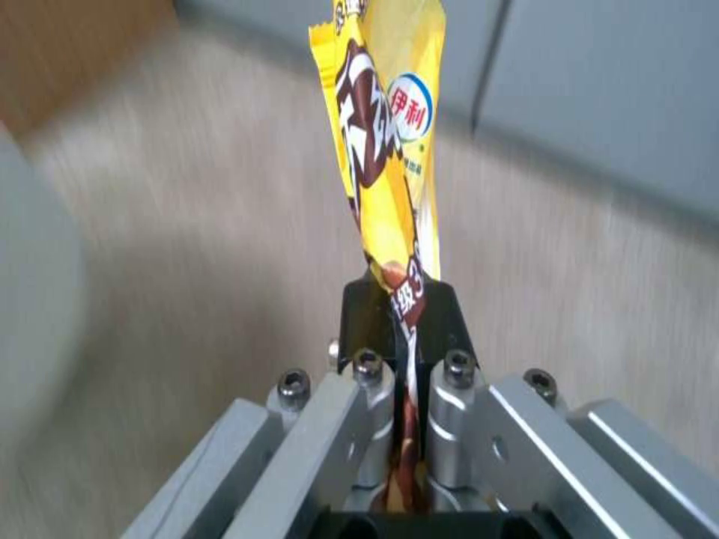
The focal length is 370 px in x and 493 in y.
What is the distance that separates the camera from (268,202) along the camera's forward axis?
46.2 centimetres

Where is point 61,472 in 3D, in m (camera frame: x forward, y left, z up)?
(0.319, 0.262, -0.135)

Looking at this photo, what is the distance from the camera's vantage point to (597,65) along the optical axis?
437mm

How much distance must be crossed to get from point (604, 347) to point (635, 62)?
9.78 inches

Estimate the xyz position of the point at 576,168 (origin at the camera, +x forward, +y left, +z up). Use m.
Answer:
(0.535, -0.316, 0.109)

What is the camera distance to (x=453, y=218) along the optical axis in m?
0.478

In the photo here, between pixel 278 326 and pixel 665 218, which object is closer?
pixel 278 326

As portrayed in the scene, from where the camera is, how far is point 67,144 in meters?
0.483

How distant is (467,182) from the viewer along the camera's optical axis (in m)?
0.507

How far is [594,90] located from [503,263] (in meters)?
0.199

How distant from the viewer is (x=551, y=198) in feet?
1.660

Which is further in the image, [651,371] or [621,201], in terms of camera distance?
[621,201]

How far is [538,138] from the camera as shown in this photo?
532 millimetres

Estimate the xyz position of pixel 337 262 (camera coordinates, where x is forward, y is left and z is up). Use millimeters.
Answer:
(434, 27, 5)

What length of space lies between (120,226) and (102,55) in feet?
0.870

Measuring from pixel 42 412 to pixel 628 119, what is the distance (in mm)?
689

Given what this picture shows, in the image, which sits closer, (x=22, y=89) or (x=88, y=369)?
(x=88, y=369)

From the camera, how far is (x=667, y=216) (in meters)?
0.510

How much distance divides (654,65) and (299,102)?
44.4 cm

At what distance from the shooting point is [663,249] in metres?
0.484

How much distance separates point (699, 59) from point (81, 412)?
0.682 meters
